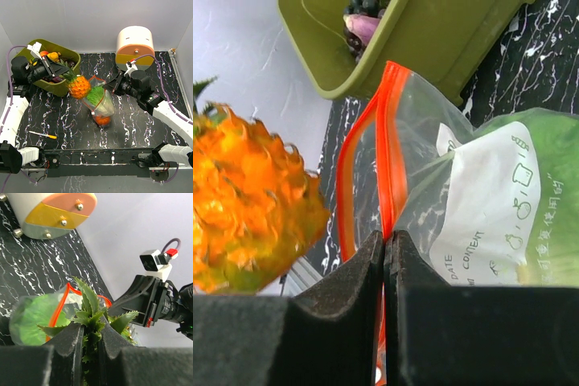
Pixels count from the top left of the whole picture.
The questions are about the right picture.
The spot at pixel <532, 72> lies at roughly 378 millimetres from the camera.
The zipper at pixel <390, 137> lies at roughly 155 millimetres from the camera.
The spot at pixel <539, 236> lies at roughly 186 millimetres from the camera.
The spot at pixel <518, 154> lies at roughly 175 millimetres from the camera.
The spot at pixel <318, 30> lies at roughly 572 millimetres from the camera.
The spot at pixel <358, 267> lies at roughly 101 millimetres from the camera.
